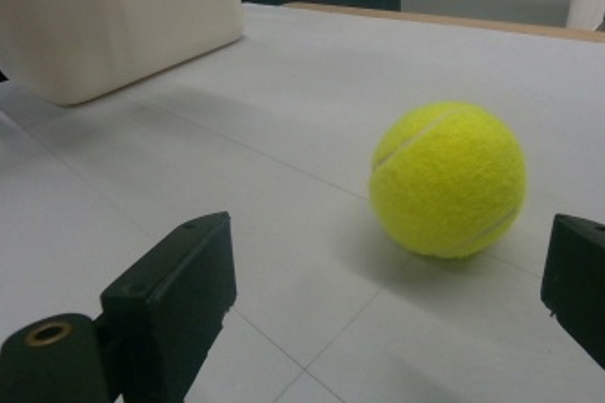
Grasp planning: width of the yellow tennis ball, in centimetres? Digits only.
6.0
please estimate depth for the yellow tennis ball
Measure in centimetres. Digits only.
14.2
